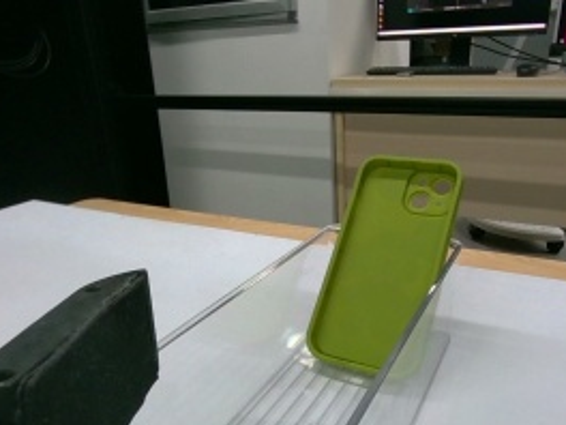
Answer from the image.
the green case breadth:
73 mm
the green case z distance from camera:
324 mm
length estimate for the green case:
152 mm
